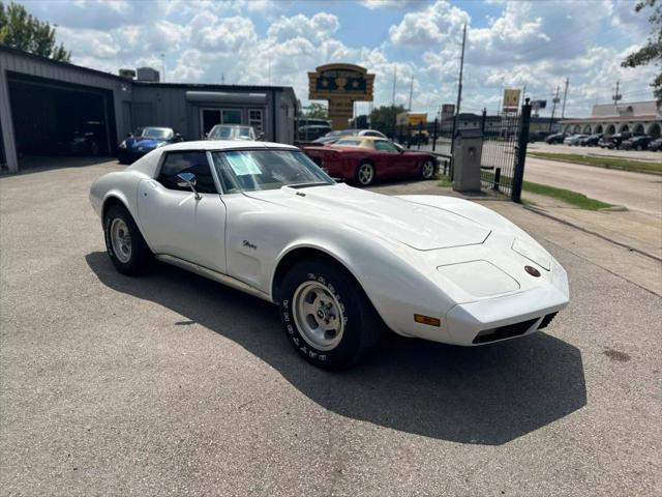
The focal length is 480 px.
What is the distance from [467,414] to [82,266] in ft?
14.5

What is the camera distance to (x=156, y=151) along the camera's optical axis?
15.6 ft

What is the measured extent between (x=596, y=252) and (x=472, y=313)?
16.2 ft

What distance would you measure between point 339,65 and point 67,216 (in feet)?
113

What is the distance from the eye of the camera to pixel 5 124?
14703 millimetres

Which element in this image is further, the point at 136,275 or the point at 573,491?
the point at 136,275

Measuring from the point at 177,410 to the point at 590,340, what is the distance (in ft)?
10.1

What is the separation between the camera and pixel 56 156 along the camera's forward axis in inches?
893

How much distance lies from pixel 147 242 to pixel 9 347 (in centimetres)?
148

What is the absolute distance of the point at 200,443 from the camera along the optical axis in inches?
95.2

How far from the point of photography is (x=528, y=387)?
9.86 ft

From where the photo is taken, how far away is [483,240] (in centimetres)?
331

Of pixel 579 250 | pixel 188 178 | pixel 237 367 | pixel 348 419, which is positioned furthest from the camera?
pixel 579 250

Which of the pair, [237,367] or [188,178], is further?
[188,178]

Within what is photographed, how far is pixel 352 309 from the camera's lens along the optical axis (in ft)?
9.38

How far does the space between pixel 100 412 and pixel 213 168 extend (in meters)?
2.12

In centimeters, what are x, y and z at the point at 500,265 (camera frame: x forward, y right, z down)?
(299, 106, 11)

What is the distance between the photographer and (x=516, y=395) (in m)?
2.92

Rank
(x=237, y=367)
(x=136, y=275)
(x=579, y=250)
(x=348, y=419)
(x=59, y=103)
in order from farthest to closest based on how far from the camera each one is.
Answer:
(x=59, y=103), (x=579, y=250), (x=136, y=275), (x=237, y=367), (x=348, y=419)

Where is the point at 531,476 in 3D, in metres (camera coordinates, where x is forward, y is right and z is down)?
(2.22, 0.94, 1.07)

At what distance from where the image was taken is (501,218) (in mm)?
4105

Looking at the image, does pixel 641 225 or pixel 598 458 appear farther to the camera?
pixel 641 225

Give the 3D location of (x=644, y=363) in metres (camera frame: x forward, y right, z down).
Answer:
(3.36, 2.22, 0.81)
